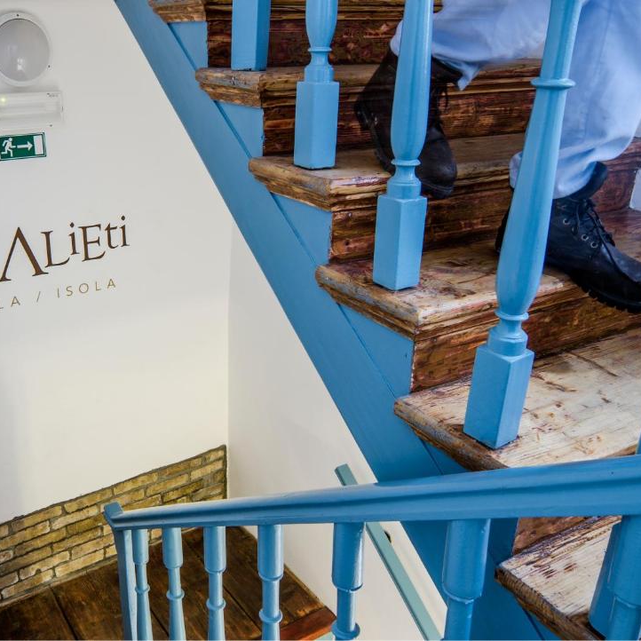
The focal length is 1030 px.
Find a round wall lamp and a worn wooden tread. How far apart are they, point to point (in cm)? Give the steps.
Round wall lamp: pixel (18, 48), depth ≈ 354.3 cm
Worn wooden tread: pixel (374, 178), depth ≈ 200.2 cm
Gap in the image plane ≈ 126.6 cm
Depth gap = 354.3 − 200.2 = 154.1 cm
Distance = √(gap in the image plane² + depth gap²) = √(126.6² + 154.1²) = 199.4 cm
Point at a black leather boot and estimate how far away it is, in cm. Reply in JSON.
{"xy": [595, 254], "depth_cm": 201.4}
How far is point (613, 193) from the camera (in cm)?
251.6
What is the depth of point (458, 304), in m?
1.918
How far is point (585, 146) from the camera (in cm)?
197.8
